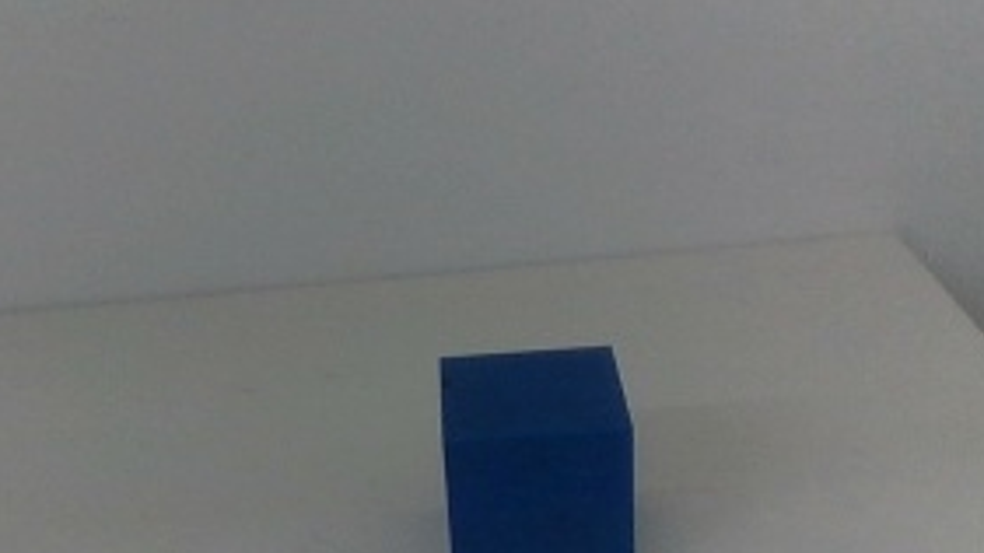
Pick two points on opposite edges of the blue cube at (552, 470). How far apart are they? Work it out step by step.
True size ≈ 5.0 cm
Edges: (445, 477), (630, 465)
Size in the image = √((630 - 445)² + (477 - 465)²) = 185 px
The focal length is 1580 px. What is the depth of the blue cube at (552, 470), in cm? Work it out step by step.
Depth = focal length × true size / size in the image = 1580 × 5.0 / 185 = 42.7 cm
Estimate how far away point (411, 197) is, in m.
0.659
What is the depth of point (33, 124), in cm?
64.0
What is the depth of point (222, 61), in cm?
63.0
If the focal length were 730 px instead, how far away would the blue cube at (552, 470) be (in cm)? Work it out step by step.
Depth = focal length × true size / size in the image = 730 × 5.0 / 185 = 19.7 cm
